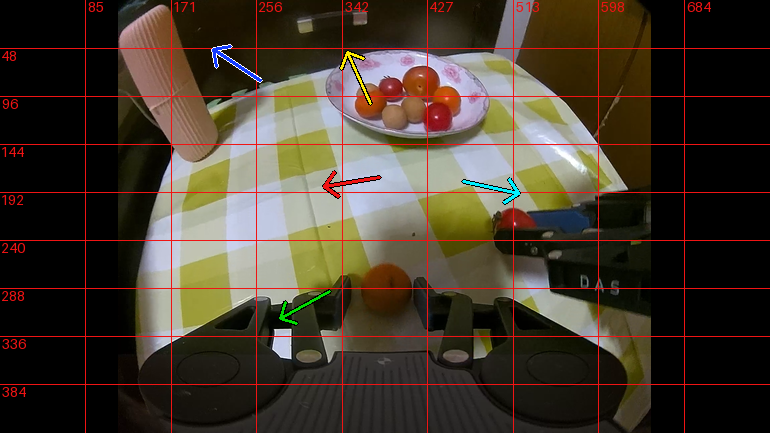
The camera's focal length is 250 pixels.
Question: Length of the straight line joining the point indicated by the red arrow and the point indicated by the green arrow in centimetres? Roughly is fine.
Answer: about 14 centimetres

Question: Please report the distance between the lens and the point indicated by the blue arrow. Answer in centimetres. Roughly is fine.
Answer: about 22 centimetres

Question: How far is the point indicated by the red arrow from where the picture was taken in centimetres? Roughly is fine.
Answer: about 22 centimetres

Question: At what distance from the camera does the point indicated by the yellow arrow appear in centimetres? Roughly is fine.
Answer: about 30 centimetres

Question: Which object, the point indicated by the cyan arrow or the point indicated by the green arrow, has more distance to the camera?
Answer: the point indicated by the cyan arrow

